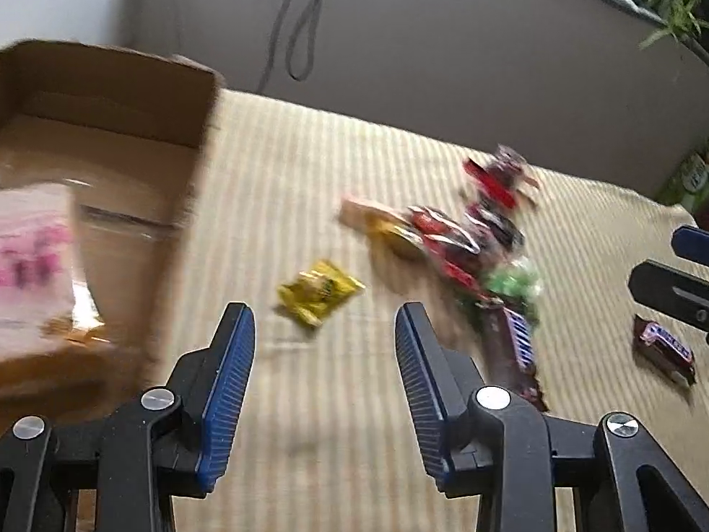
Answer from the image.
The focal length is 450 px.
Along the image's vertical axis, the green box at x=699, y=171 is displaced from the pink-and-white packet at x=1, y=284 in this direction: up.
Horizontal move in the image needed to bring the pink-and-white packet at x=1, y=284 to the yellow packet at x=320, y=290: right.
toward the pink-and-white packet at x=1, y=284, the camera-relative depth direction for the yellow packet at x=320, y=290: closer
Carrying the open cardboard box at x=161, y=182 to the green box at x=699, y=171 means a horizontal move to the right in the frame.
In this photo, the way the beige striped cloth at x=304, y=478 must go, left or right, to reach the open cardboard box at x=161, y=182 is left.
